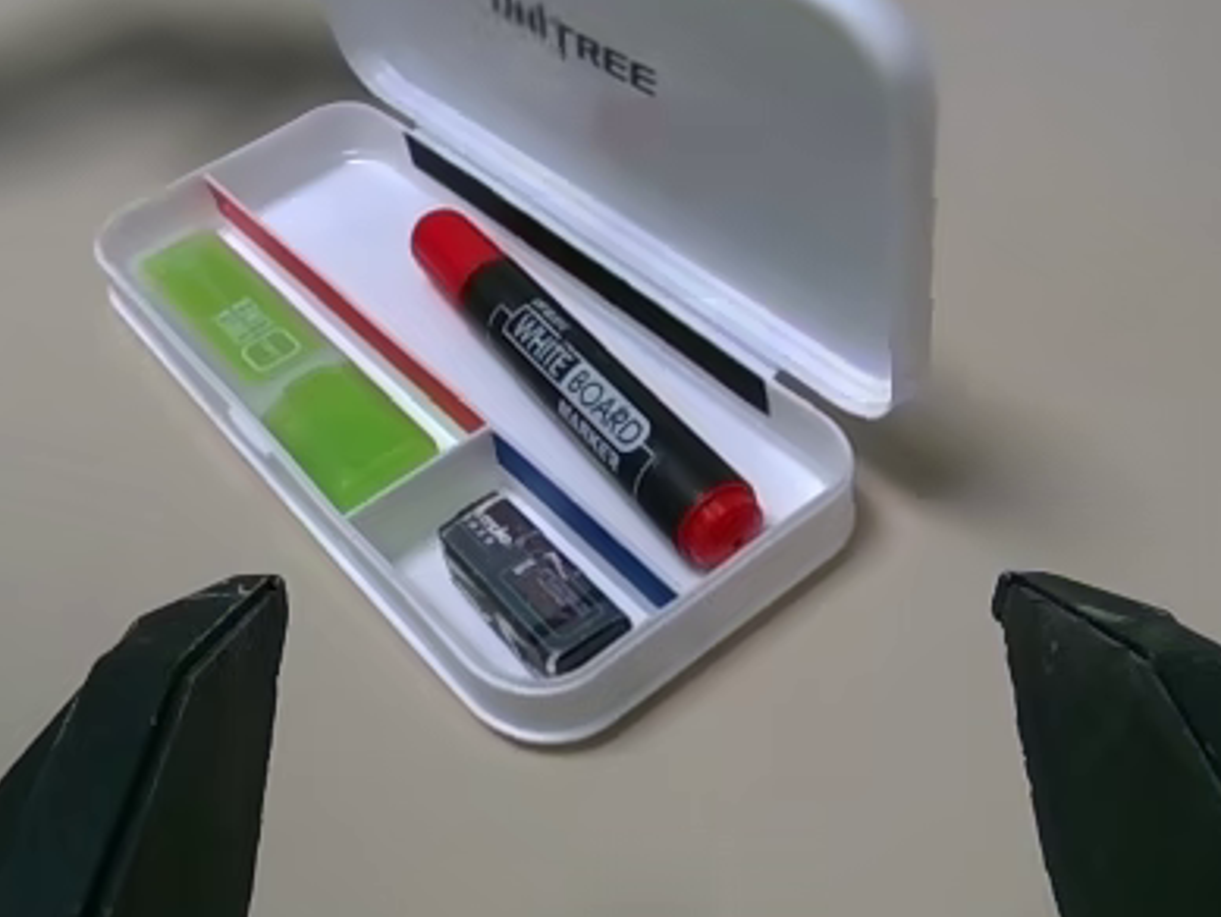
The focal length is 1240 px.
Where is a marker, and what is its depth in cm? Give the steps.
Position in the image: (645, 447)
Opposite edges: (555, 409), (609, 356)
Apparent size = √((609 - 555)² + (409 - 356)²) = 76 px
Real size ≈ 1.5 cm
Depth = focal length × real size / apparent size = 1240 × 1.5 / 76 = 24.5 cm
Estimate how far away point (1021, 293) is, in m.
0.270
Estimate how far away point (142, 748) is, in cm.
8.8
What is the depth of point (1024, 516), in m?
0.231
